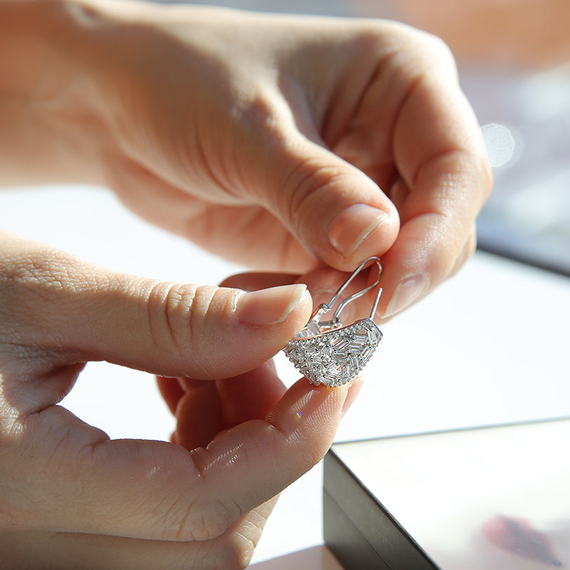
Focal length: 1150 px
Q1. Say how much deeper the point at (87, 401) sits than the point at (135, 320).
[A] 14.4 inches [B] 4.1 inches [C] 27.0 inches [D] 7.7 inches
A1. B

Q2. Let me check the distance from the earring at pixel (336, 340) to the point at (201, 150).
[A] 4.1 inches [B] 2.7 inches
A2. A

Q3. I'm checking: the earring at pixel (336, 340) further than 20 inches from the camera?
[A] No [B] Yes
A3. A

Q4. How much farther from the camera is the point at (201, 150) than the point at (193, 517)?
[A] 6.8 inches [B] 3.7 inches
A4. B

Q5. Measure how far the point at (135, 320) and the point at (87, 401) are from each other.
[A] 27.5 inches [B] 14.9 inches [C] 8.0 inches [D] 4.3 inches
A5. D

